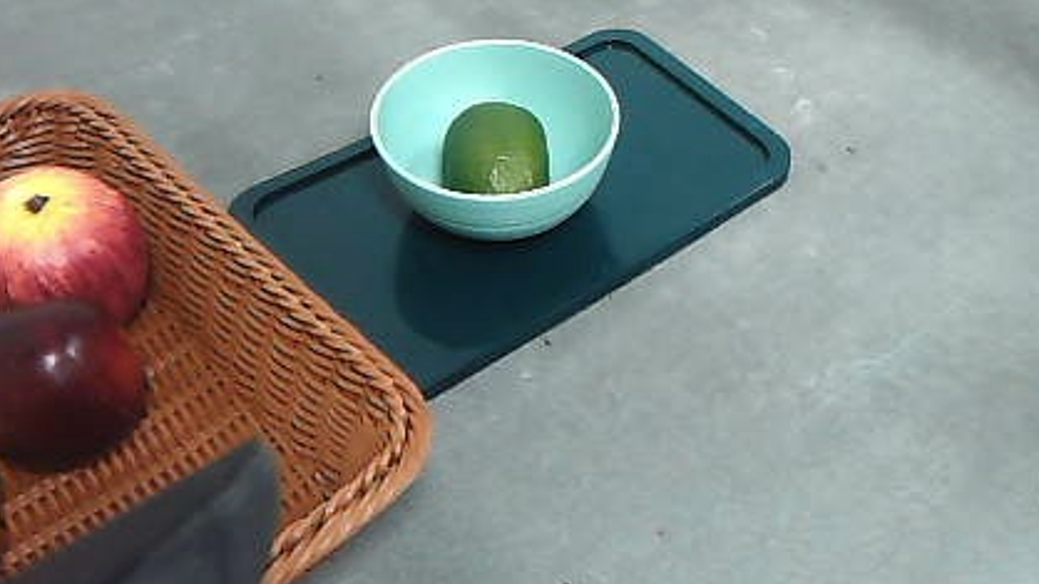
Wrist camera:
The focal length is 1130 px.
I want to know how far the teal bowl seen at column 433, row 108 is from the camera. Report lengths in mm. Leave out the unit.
578
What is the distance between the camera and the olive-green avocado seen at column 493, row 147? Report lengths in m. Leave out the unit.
0.552
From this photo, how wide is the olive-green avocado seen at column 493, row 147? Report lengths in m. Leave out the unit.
0.050
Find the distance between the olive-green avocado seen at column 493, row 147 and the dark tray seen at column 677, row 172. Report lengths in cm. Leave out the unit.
10.7
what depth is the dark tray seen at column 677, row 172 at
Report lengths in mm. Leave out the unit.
609
